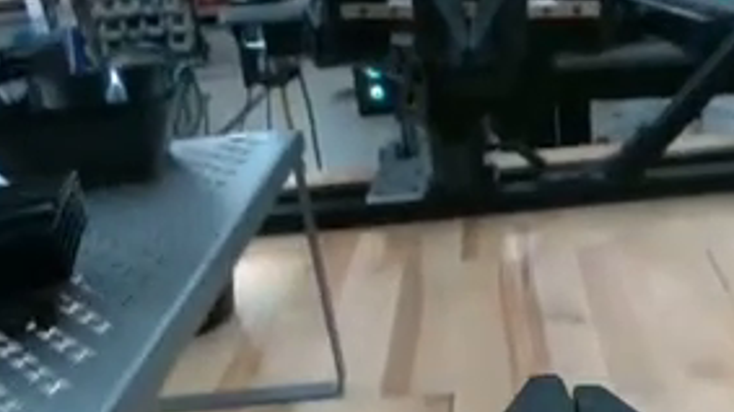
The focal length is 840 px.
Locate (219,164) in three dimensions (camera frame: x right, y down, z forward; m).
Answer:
(-0.068, -0.019, 0.421)

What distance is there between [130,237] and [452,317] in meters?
0.276

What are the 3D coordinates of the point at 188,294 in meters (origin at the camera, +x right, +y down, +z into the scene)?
(-0.058, 0.030, 0.292)

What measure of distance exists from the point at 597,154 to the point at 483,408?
0.384m

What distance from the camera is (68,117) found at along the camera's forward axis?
399mm

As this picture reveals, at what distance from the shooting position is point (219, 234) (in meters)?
0.339

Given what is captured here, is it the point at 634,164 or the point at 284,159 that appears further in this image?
the point at 634,164

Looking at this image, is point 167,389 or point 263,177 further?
point 167,389

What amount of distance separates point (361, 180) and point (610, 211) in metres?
0.240

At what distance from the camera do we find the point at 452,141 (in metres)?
0.705

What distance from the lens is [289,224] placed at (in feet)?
2.508

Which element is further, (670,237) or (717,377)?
(670,237)

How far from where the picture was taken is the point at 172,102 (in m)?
0.427

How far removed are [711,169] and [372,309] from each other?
333mm

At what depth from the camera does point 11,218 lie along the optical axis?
0.301 metres

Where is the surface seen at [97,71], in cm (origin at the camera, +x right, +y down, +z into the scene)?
(-12.7, -6.4, 43.6)

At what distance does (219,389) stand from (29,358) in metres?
0.277

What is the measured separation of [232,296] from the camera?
650 millimetres

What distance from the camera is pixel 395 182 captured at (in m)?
0.774

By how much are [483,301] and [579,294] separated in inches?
2.67

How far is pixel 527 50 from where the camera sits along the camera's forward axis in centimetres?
57.5
